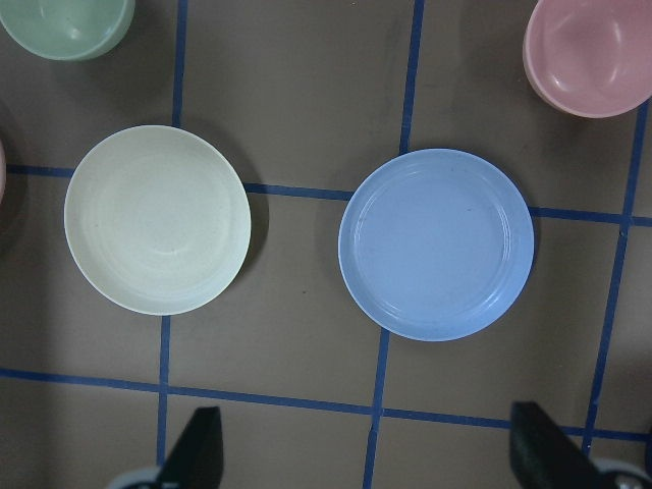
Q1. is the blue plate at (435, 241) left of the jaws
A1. No

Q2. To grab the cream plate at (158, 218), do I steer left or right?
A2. left

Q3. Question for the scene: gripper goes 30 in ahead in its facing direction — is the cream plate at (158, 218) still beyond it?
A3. No

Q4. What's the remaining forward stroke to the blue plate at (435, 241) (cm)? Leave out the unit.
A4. 35.3

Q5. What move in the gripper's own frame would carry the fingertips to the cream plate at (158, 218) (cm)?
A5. left by 19.8 / up by 5.3 / forward by 36.1

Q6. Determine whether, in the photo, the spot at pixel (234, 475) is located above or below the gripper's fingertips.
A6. Below

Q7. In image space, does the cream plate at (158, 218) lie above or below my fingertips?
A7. Above

